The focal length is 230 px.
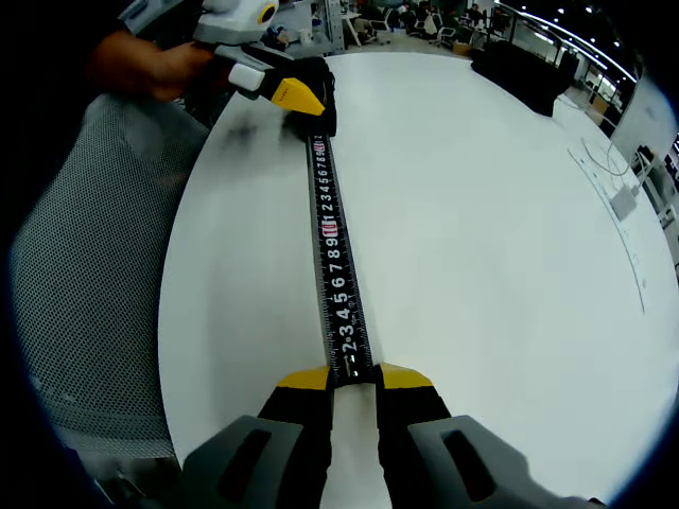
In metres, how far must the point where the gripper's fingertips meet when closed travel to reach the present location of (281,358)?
0.047

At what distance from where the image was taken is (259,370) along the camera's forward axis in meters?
0.128

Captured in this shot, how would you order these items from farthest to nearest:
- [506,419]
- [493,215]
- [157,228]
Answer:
[157,228] > [493,215] > [506,419]

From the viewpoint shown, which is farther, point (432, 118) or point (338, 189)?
point (432, 118)

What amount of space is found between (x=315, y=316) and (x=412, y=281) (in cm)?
6.7

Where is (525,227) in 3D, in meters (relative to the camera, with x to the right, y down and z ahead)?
(0.158, -0.030, 0.154)

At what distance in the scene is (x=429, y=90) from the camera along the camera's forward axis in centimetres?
26.3

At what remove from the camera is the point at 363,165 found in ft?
0.629

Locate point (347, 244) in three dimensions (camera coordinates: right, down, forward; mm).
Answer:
(-1, -11, 148)

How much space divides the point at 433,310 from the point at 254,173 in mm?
205

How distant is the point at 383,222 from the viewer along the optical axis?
0.542 ft

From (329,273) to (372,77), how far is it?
1.183ft

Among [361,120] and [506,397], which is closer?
[506,397]

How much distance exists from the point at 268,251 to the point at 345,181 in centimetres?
8.6

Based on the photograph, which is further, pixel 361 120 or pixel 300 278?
pixel 361 120

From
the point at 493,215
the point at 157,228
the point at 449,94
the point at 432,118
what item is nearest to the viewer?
the point at 493,215

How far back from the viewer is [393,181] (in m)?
0.181

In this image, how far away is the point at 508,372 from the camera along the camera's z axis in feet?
0.363

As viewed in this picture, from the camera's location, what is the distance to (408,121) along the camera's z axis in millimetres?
221

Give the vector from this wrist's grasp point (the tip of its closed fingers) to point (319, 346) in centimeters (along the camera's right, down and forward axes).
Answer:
(-2.2, -0.9, 0.7)

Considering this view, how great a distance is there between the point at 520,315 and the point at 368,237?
5.08 inches

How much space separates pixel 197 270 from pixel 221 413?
117 millimetres

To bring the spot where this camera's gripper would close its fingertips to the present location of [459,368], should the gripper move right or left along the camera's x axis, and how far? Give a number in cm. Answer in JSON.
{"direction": "right", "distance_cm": 6.6}

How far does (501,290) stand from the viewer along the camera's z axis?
0.135m

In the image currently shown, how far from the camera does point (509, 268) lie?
5.54 inches

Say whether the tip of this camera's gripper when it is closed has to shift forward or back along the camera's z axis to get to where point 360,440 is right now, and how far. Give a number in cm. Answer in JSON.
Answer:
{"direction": "back", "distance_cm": 2.1}

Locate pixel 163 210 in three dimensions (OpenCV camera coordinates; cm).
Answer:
(-22.8, -6.2, 20.4)
